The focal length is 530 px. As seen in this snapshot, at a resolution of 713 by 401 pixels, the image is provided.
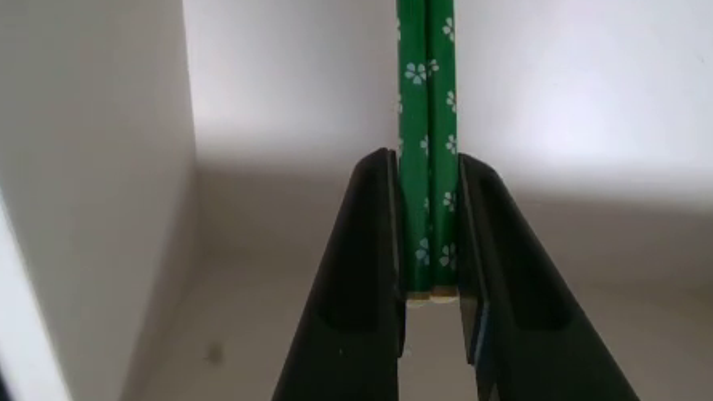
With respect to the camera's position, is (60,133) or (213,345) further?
(213,345)

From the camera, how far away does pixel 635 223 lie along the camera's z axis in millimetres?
304

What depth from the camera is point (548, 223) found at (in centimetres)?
30.6

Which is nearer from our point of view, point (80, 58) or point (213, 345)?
point (80, 58)

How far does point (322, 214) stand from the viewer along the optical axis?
1.028 ft

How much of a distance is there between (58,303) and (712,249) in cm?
33.5

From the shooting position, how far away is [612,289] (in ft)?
1.01

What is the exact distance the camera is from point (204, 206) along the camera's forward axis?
1.009ft

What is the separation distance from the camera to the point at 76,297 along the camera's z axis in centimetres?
19.2

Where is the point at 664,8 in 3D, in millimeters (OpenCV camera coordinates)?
(147, -92, 238)

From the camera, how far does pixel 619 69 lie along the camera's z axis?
256mm

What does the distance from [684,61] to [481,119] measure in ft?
0.34

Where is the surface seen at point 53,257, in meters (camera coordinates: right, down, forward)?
(-0.099, 0.019, 0.178)

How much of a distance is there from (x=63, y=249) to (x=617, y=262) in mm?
295

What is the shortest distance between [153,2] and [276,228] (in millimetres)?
144

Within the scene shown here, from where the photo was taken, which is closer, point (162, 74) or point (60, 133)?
point (60, 133)

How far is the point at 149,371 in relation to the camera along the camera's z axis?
245 mm

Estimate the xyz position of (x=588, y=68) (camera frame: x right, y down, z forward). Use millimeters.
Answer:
(118, -67, 256)

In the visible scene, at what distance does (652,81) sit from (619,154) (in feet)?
0.14

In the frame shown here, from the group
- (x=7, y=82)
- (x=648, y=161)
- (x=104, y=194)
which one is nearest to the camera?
(x=7, y=82)

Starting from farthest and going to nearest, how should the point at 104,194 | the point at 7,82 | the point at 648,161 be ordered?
the point at 648,161 → the point at 104,194 → the point at 7,82

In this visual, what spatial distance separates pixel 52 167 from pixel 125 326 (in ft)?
0.28

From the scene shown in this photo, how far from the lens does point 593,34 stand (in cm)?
24.7
